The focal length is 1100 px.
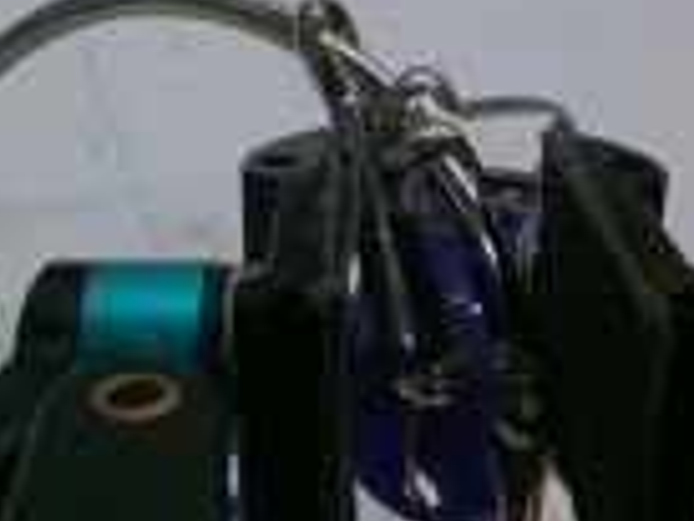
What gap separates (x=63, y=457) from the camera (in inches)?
2.58

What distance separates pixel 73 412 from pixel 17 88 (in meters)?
0.16

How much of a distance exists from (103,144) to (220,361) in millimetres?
139

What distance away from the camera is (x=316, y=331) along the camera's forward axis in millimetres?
78

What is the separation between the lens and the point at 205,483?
6.4 cm

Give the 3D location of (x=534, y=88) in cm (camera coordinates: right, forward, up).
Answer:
(4.5, 26.1, 4.1)

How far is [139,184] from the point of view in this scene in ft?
0.69

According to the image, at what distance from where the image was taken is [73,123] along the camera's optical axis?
213mm

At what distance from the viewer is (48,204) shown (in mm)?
203

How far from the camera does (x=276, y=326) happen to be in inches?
3.09

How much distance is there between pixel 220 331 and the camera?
8.3 cm

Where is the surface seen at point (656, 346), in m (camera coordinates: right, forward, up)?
(0.022, 0.078, -0.006)

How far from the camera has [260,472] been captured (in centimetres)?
8.1

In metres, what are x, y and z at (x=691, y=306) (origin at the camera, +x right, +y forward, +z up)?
(0.025, 0.079, -0.003)
